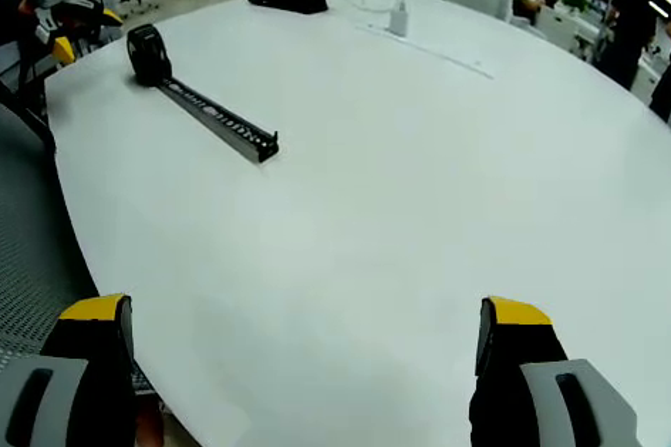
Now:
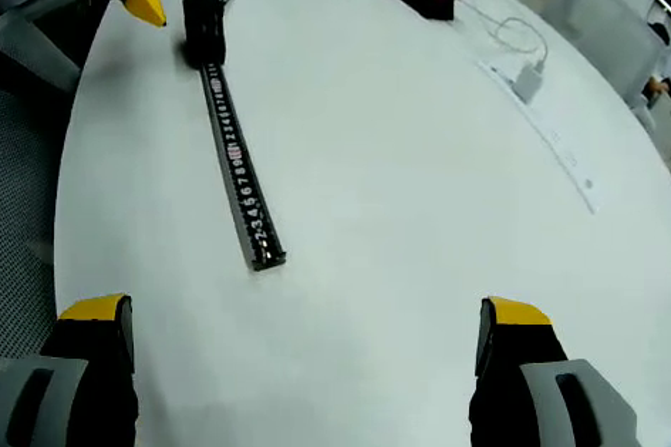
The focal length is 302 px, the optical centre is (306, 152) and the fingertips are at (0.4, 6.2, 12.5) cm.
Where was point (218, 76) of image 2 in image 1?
[173, 82]
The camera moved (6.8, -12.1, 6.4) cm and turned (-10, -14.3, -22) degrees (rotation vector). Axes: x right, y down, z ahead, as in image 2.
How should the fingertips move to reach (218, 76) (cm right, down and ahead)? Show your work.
Same point in image 1: (173, 82)
Lens distortion: too large to triangulate
Estimated depth ≈ 32.3 cm
Right of the camera ≈ -9.9 cm
Down from the camera ≈ -8.6 cm
Offset = (right, down, depth) − fingertips = (-9.9, -8.6, 32.3) − (0.4, 6.2, 12.5) = (-10.3, -14.8, 19.8) cm
Between the fingers? no
